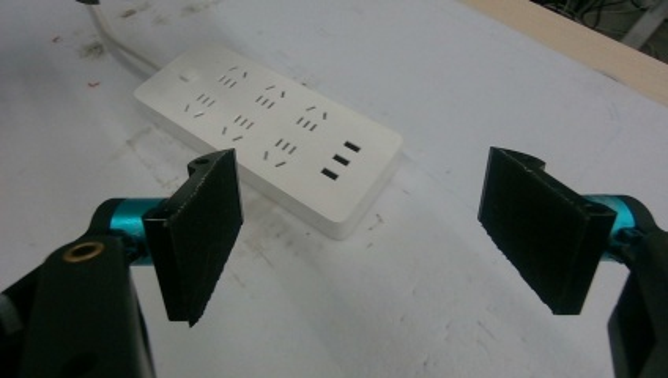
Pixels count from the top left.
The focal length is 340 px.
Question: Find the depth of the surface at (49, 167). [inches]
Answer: 11.2 inches

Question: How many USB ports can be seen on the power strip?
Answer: There are three USB ports.

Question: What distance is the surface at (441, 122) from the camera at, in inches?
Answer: 11.6 inches

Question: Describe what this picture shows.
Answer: A white power strip lies on a scuffed, pale surface, with the two black jaws of a gripper in the foreground.

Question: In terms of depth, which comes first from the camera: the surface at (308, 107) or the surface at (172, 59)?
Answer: The surface at (308, 107)

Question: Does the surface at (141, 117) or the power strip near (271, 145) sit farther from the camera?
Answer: The surface at (141, 117)

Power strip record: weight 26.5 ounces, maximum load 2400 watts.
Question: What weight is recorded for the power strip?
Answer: The recorded weight is 26.5 ounces.

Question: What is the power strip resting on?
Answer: A scuffed white surface

